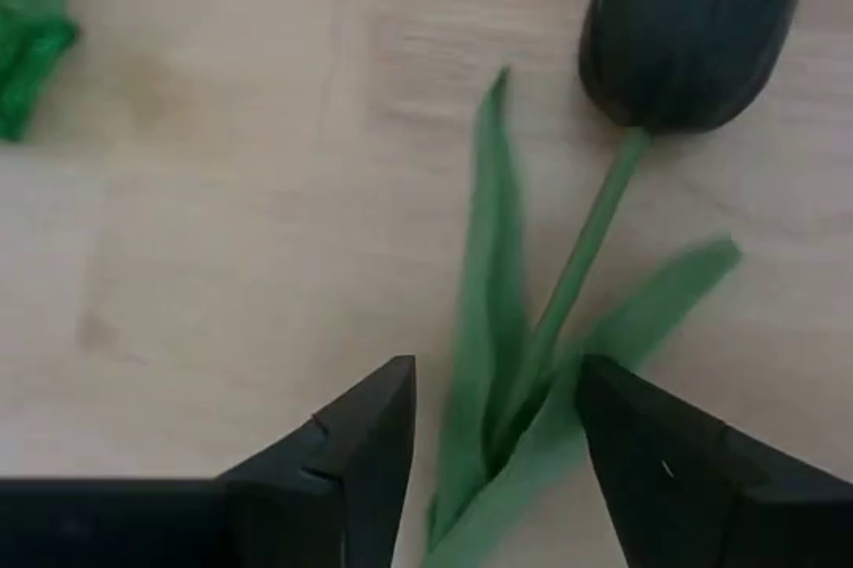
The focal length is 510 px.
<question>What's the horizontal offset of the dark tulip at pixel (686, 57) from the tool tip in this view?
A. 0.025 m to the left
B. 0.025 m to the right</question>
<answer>B</answer>
